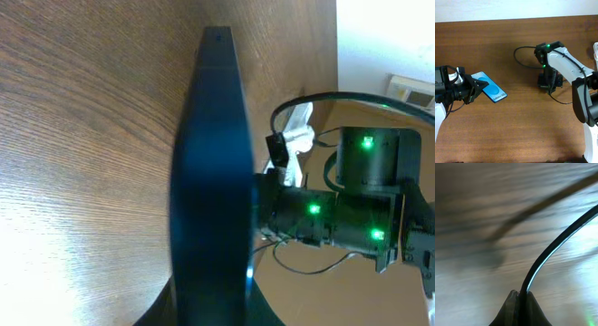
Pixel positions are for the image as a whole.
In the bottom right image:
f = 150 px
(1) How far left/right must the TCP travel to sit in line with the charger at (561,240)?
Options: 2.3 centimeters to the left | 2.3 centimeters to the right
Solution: 2.3 centimeters to the right
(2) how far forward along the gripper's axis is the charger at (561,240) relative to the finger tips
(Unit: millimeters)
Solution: 12 millimeters
